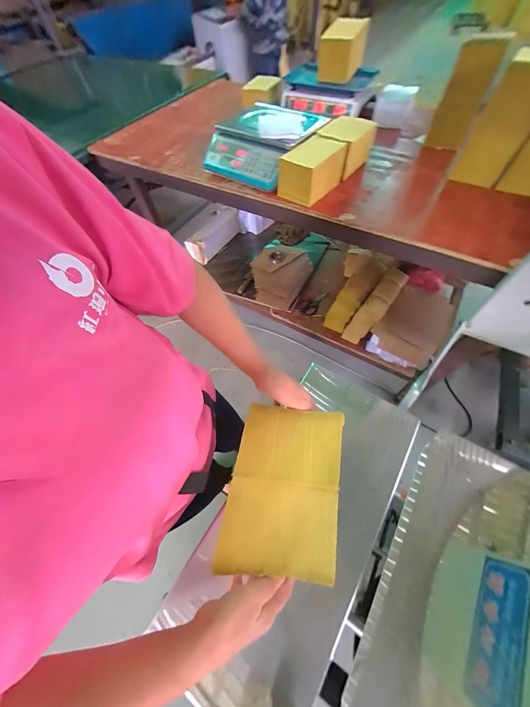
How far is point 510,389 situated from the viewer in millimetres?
1087

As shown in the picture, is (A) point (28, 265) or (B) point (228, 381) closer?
(A) point (28, 265)

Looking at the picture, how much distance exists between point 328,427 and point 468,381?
148.7cm

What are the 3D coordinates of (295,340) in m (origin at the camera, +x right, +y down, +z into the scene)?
(0.179, -0.080, 1.424)

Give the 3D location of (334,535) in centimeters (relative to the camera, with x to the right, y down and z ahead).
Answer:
(9.5, 25.0, 33.1)

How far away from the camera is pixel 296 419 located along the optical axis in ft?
1.31

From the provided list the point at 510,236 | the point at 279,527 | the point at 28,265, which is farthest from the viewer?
the point at 510,236

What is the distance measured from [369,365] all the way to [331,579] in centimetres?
104.4

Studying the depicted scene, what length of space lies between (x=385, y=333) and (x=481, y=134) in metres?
0.65

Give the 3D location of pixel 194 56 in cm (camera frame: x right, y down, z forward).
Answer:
(-47.9, -202.7, 164.1)

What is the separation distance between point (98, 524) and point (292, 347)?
53.87 inches

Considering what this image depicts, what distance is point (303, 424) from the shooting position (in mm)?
395

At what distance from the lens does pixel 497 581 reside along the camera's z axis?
47.9 centimetres

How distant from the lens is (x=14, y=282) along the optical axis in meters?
0.14

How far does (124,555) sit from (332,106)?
138.0cm

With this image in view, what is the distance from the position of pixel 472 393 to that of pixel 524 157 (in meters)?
1.12

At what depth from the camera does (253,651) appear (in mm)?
376

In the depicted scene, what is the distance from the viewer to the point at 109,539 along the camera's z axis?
205mm

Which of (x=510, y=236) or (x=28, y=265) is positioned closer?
(x=28, y=265)

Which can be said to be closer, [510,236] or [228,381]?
[510,236]

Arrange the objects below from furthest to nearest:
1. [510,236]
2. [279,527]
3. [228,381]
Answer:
[228,381]
[510,236]
[279,527]

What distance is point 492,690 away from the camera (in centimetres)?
40.0

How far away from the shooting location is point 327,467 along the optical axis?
0.37 m
